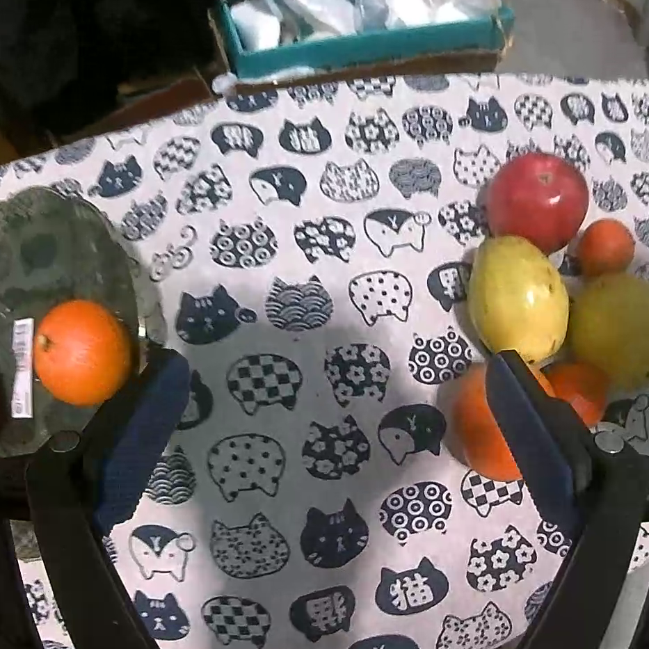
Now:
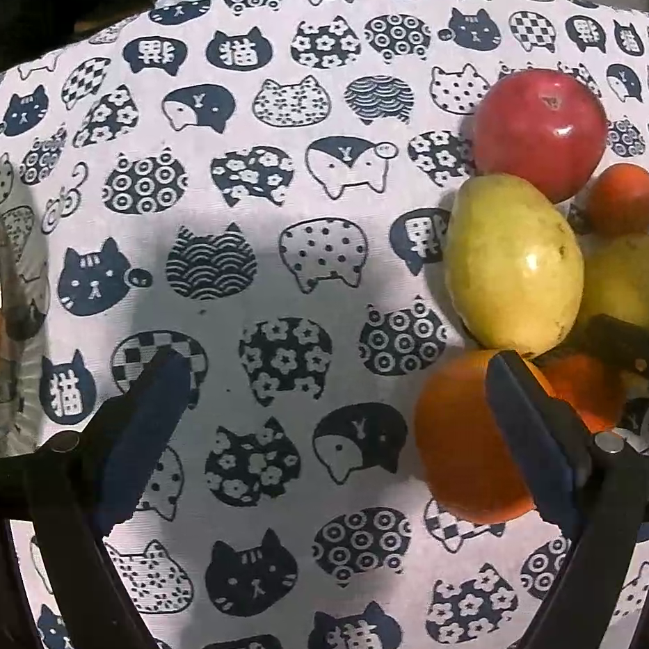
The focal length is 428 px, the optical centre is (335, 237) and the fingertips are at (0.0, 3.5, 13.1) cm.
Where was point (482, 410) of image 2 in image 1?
[487, 408]
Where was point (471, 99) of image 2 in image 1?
[485, 174]
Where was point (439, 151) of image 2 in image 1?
[462, 218]
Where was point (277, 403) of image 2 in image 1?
[352, 405]
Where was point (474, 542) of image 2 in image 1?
[499, 508]
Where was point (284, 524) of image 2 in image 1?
[358, 496]
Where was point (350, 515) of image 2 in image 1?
[406, 487]
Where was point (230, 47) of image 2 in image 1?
[297, 135]
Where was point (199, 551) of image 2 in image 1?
[296, 519]
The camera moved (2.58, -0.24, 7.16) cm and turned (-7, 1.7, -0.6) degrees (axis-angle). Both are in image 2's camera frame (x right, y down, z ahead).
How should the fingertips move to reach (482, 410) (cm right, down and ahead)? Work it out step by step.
In image 1: (487, 408)
Lens distortion: too large to triangulate
Estimated depth ≈ 12.5 cm
Right of the camera ≈ 4.8 cm
Down from the camera ≈ 5.6 cm
Offset = (right, down, depth) − fingertips = (4.8, 5.6, 12.5) − (0.0, 3.5, 13.1) = (4.8, 2.1, -0.6) cm
Between the fingers? no
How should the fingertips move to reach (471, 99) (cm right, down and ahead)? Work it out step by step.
In image 1: (485, 174)
Lens distortion: too large to triangulate
Estimated depth ≈ 24.2 cm
Right of the camera ≈ 8.3 cm
Down from the camera ≈ -8.4 cm
Offset = (right, down, depth) − fingertips = (8.3, -8.4, 24.2) − (0.0, 3.5, 13.1) = (8.3, -11.9, 11.1) cm
Between the fingers? no
